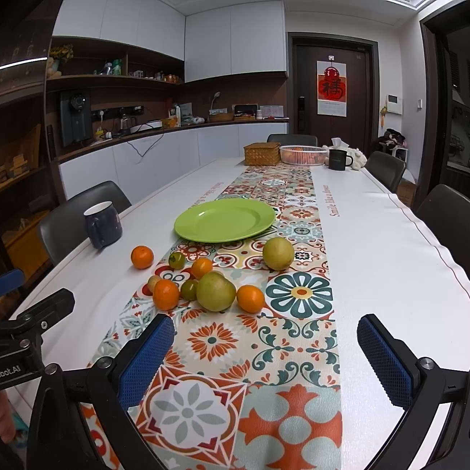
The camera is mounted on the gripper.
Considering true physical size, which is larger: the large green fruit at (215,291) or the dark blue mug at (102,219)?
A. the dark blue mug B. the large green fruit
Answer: A
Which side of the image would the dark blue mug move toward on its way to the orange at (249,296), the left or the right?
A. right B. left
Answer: A
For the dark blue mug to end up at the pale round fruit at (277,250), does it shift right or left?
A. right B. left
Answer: A
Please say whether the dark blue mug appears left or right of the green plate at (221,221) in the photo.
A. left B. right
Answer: A
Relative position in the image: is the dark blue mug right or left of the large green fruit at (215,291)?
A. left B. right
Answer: A
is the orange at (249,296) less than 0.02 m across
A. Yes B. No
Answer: B
